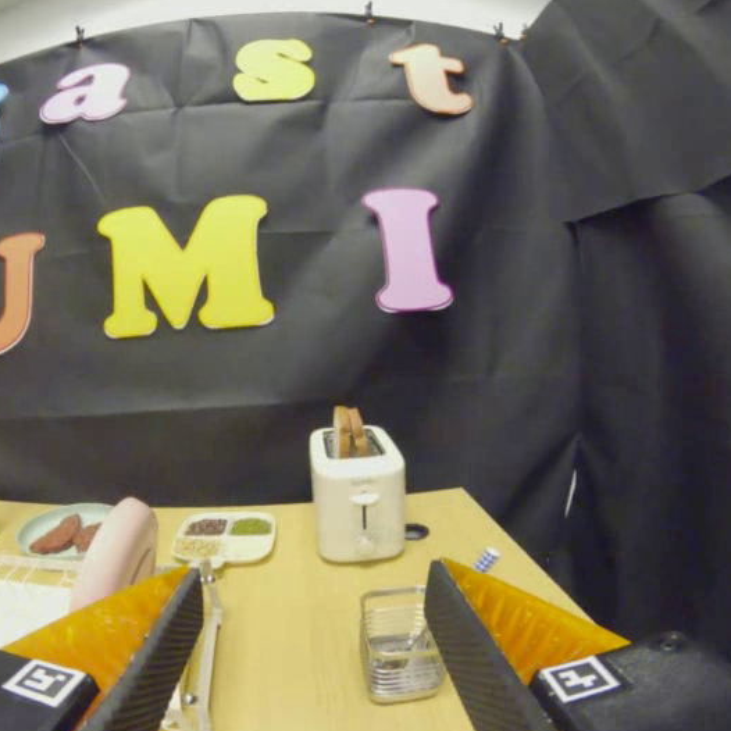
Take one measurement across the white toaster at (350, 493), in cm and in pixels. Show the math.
Physical size ≈ 12.0 cm
Endpoints: (313, 496), (405, 491)
Size in the image = sqrt((405 - 313)^2 + (496 - 491)^2) = 92 px
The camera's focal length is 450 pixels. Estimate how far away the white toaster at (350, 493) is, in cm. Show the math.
Distance = focal length * physical size / size in the image = 450 * 12.0 / 92 = 58.7 cm
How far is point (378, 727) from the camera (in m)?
0.280
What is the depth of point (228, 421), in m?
0.875
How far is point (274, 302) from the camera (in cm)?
85.4
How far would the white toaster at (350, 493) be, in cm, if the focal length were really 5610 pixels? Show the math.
Distance = focal length * physical size / size in the image = 5610 * 12.0 / 92 = 731.7 cm
